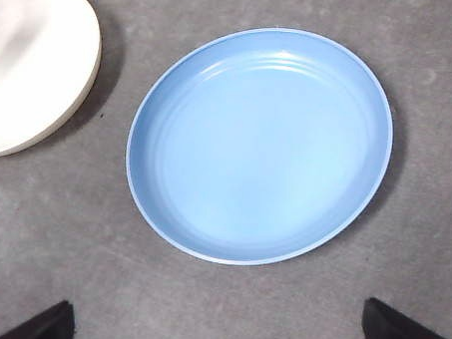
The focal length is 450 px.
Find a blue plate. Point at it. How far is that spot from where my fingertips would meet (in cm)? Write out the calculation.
Where the fingertips would meet: pixel (222, 314), depth ≈ 12.3 cm
Blue plate: pixel (260, 140), depth ≈ 35.7 cm
Ahead = object depth − fingertip depth = 35.7 − 12.3 = 23.4 cm
Right of the fingertips ≈ 3.3 cm
Down from the fingertips ≈ -8.2 cm
Straight-line distance = √(ahead² + right² + down²) = √(23.4² + 3.3² + (-8.2)²) = 25.0 cm
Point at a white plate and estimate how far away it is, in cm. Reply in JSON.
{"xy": [14, 70], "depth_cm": 44.6}
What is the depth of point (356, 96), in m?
0.342
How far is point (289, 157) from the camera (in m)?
0.345
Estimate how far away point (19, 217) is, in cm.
38.9
